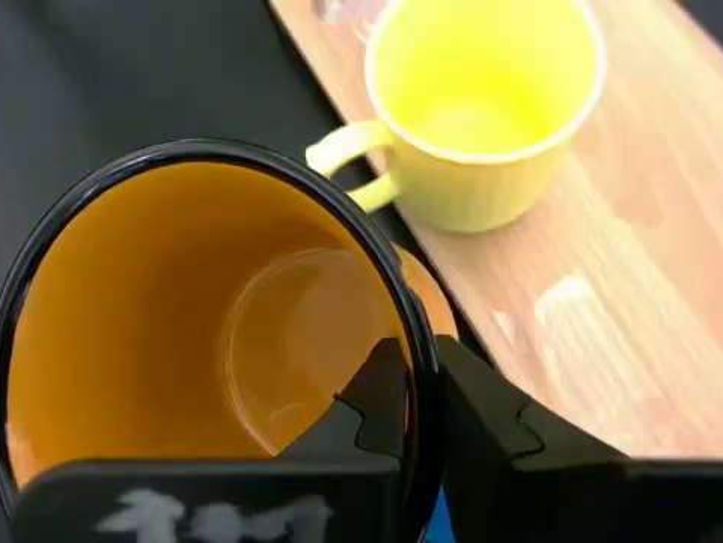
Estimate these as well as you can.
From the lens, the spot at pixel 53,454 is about 11 centimetres away.
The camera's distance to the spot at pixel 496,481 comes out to 6 centimetres.
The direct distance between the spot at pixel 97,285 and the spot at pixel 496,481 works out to 10 centimetres.
